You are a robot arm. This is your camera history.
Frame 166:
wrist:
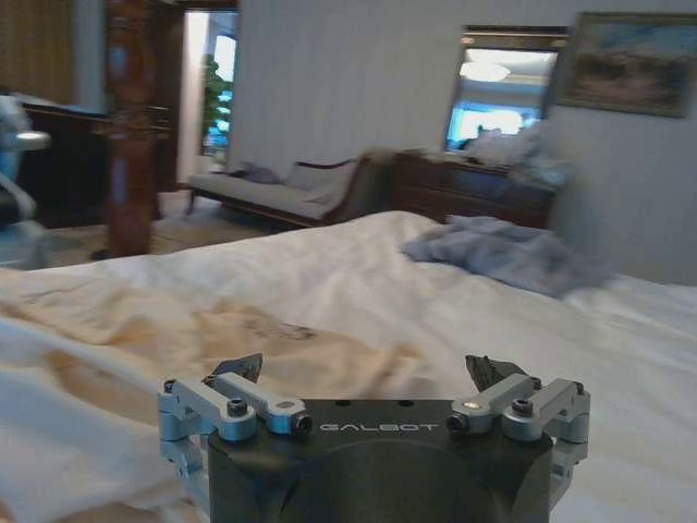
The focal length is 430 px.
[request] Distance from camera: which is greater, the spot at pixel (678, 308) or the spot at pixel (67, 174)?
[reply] spot at pixel (67, 174)
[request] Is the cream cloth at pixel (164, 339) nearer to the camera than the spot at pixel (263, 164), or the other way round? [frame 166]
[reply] cream cloth at pixel (164, 339)
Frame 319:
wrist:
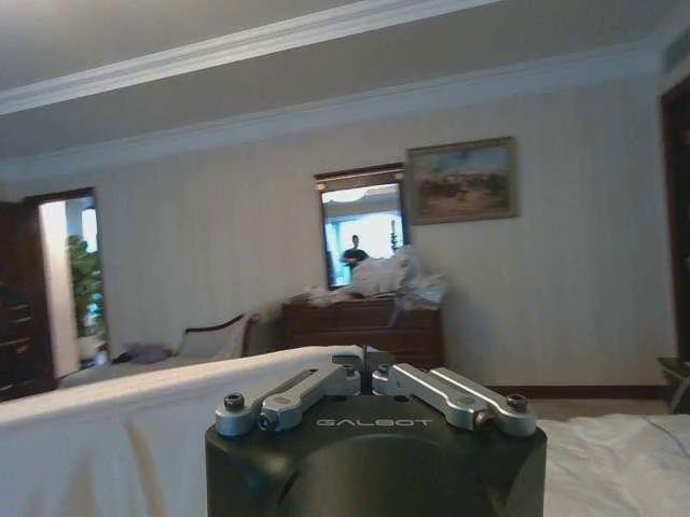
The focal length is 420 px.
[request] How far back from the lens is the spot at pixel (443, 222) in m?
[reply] 3.32
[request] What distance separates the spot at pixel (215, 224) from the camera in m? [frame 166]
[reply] 3.84
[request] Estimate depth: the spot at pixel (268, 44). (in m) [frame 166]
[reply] 4.17
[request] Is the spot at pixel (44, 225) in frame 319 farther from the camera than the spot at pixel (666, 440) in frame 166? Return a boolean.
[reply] True
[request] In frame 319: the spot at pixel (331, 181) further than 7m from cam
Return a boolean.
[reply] False
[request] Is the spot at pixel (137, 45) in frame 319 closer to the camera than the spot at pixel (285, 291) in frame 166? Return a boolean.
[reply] False
